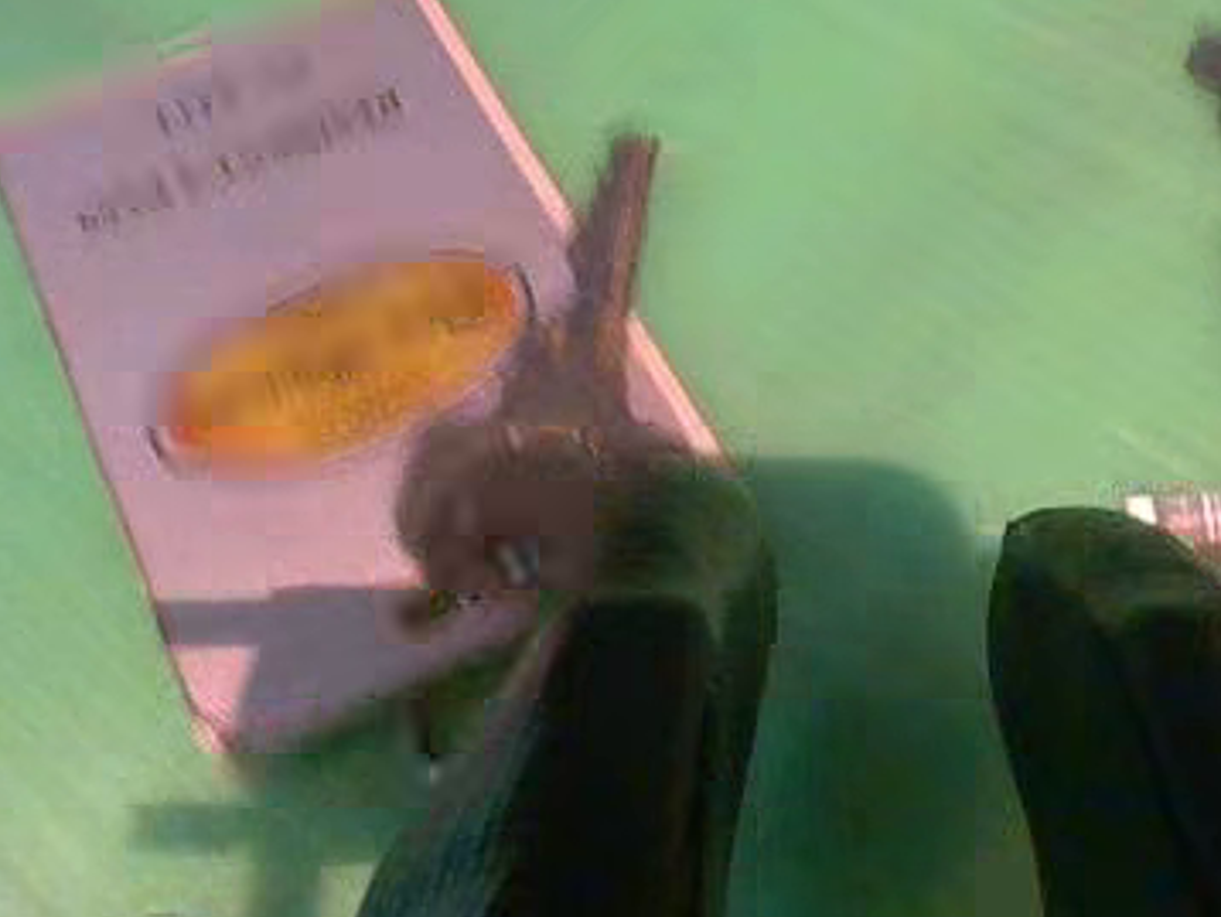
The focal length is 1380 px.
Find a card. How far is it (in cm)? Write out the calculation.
Position in the image: (291, 230)
Edge pixels: (97, 449), (567, 275)
Span in the image = √((567 − 97)² + (449 − 275)²) = 501 px
True span ≈ 4.7 cm
Depth = focal length × true span / span in the image = 1380 × 4.7 / 501 = 12.9 cm
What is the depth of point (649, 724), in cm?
7.0
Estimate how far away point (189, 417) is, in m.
0.128
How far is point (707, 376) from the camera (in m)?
0.129
